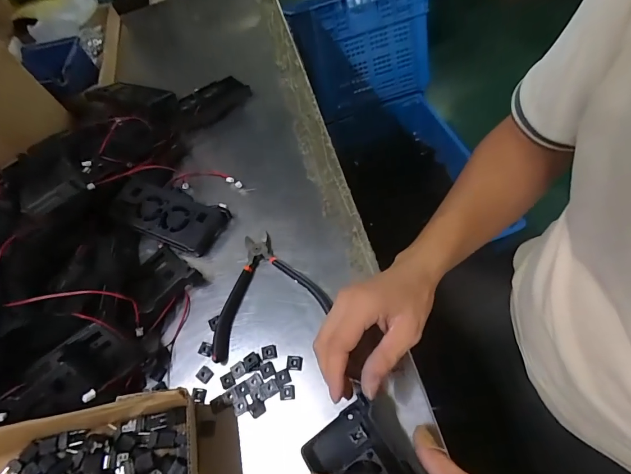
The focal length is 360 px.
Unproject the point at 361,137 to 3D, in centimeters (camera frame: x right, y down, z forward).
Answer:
(15.5, -33.3, 121.3)

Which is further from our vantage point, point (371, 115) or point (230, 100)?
point (371, 115)

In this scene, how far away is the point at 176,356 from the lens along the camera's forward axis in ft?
1.251

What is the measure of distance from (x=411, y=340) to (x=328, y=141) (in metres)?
0.301

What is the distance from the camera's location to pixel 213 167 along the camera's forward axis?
50.7cm

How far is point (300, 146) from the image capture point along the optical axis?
49.7 centimetres

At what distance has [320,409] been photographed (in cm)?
32.8

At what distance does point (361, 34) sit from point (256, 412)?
3.445ft

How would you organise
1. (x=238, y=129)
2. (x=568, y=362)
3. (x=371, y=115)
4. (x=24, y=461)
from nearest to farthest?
1. (x=24, y=461)
2. (x=568, y=362)
3. (x=238, y=129)
4. (x=371, y=115)

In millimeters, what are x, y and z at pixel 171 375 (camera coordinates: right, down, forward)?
(-148, 142, 373)

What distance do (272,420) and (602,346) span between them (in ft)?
0.989

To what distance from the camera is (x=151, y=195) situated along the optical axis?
0.465 metres

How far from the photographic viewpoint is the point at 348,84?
1.154 m

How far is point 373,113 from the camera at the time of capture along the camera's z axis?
118.6 cm

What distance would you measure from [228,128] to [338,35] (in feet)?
2.224

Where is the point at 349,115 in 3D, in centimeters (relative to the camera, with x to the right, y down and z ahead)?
(11.1, -39.7, 119.1)

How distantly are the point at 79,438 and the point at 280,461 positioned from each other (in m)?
0.178

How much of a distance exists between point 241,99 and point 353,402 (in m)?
0.459

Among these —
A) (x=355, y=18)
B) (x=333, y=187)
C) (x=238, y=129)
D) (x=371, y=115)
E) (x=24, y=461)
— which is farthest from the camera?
(x=371, y=115)

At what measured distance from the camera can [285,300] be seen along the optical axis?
1.279 feet

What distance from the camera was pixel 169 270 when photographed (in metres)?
0.421

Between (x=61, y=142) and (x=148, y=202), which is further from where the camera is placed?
(x=61, y=142)

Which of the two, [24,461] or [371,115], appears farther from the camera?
[371,115]
